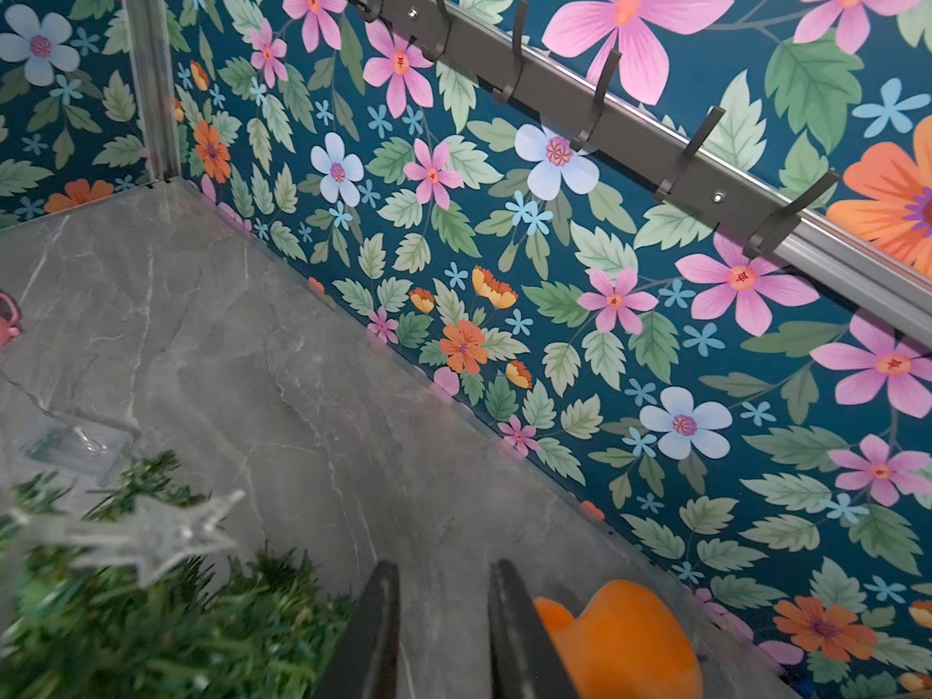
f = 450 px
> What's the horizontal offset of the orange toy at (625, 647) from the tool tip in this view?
The horizontal offset in the image from the tool tip to the orange toy at (625, 647) is 17.3 cm to the right.
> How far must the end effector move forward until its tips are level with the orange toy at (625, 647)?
The fingertips would draw even with the orange toy at (625, 647) after a forward move of 18.7 cm.
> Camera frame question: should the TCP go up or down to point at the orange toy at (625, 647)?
To line up on the orange toy at (625, 647), the camera view shows the gripper should go down.
